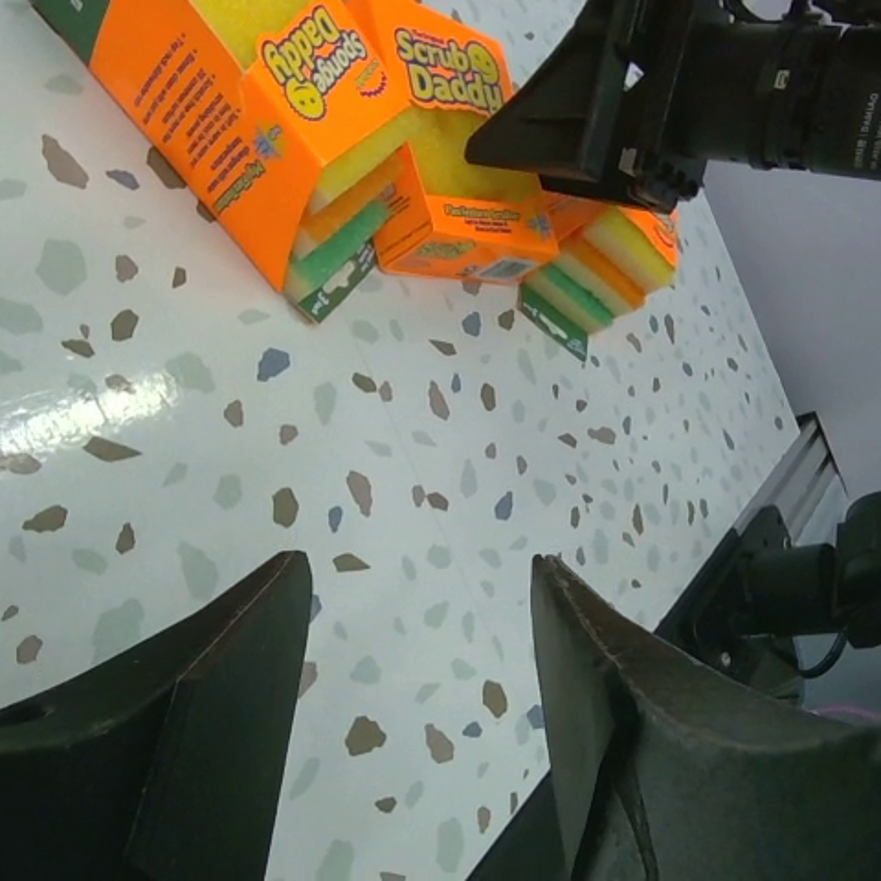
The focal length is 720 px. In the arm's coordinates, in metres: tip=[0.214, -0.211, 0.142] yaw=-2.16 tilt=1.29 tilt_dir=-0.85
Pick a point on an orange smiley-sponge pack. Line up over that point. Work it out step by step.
Orange smiley-sponge pack: at (268, 100)
Going straight down, the gripper lands at: (163, 620)
Gap right in the image ≈ -0.014 m, after correcting for the viewing angle (in raw pixels, the point is right of the landing spot)
Gap up in the image ≈ 0.167 m
Image right, in the arm's axes = (cos(yaw), sin(yaw)) = (cos(-2.16), sin(-2.16)) = (-0.556, -0.831)
Image up, in the arm's axes = (-sin(yaw), cos(yaw)) = (0.831, -0.556)
Move = gap right × image right + gap up × image up = -0.014 × (-0.556, -0.831) + 0.167 × (0.831, -0.556) = (0.147, -0.081) m
Goal = tip + move = (0.214, -0.211) + (0.147, -0.081) = (0.361, -0.292) m
Distance to move = √(0.147² + (-0.081)²) = 0.168 m
Lined up to begin with (within 0.02 m)? 0.168 ≥ 0.02, so no
